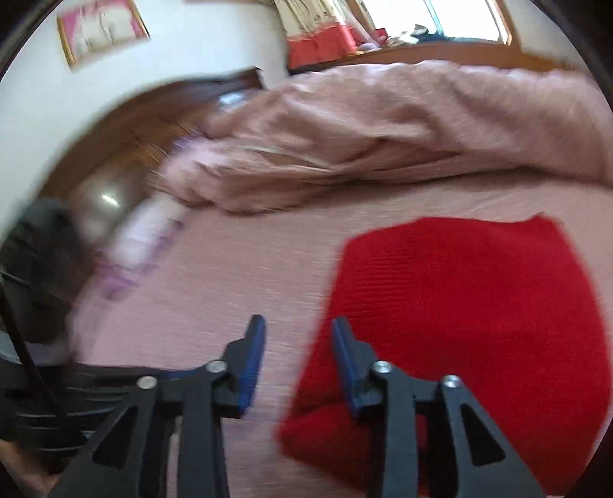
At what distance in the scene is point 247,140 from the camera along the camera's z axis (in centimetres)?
43.7

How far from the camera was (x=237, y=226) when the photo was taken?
46.5cm

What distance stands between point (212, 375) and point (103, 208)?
3.699 feet

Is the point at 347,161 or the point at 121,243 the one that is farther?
the point at 121,243

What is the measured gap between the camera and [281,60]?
64.79 inches

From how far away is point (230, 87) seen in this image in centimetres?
129.6

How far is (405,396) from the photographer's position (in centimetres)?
5.8

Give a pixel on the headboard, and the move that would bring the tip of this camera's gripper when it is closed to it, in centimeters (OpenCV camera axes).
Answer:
[127, 125], offset (-88.3, -75.1, 70.6)

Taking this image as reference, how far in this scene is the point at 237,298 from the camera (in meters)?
0.314

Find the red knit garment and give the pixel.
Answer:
[478,307]

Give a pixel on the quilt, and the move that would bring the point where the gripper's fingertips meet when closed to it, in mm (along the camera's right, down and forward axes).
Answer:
(382, 125), offset (122, -232, 151)

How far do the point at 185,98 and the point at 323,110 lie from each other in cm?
126.7

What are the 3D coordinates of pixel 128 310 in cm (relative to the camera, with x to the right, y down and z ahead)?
(-37.5, 10.9, 42.2)

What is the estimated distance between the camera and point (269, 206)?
1.439ft

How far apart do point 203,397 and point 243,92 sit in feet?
6.207

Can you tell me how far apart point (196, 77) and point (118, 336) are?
1.552m

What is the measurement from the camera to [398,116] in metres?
0.262

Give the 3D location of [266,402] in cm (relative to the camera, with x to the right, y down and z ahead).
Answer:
(-2.8, 13.0, 18.9)

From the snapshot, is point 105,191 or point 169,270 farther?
point 105,191

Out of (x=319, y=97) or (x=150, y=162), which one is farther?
(x=150, y=162)
